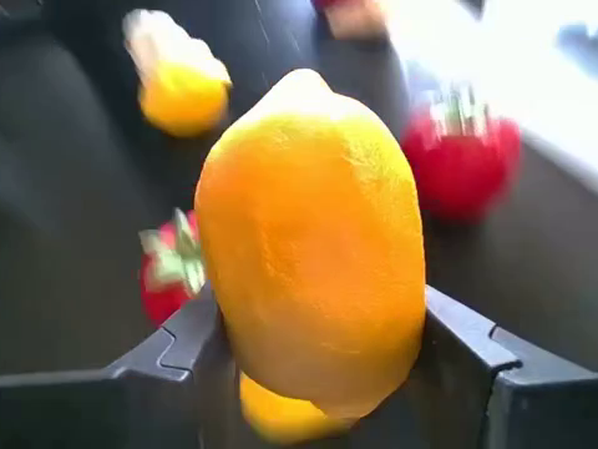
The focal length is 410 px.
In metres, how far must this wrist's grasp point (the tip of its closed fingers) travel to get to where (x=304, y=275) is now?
0.037

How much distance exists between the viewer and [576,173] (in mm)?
283

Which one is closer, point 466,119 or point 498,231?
point 466,119

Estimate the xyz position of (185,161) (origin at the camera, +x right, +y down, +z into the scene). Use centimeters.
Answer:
(-8.9, -4.9, 31.4)

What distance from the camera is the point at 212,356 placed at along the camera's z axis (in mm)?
69

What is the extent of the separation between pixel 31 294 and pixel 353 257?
0.262 meters

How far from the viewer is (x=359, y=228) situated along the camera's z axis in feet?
0.246

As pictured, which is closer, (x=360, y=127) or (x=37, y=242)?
(x=360, y=127)

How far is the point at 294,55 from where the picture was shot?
1.249ft

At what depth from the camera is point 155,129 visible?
13.26 inches

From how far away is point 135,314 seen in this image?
0.245 metres

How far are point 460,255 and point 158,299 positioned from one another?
0.180 meters

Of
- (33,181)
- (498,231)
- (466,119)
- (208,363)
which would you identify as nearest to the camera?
(208,363)

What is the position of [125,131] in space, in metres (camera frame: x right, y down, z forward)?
(-0.147, -0.079, 0.338)

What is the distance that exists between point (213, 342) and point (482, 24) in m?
0.428

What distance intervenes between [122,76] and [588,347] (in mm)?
417

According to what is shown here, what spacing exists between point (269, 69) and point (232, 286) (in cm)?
33.1

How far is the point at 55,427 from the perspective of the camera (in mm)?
34

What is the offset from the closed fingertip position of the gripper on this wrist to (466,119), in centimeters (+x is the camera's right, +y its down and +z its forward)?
(8.7, -7.8, 12.0)

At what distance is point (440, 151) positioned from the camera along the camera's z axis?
8.99 inches

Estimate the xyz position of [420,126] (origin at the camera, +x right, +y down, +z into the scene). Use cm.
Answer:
(7.2, -5.8, 24.3)

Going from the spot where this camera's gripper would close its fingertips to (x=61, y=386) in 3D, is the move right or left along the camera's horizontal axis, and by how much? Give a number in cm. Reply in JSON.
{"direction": "left", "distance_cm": 2.8}

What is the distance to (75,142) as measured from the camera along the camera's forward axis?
13.15 inches

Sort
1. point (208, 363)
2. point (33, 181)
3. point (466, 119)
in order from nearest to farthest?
1. point (208, 363)
2. point (466, 119)
3. point (33, 181)

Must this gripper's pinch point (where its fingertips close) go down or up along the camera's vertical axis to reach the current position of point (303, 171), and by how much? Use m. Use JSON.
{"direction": "up", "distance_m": 0.028}

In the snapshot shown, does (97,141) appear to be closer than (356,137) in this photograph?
No

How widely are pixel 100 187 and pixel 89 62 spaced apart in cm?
17.3
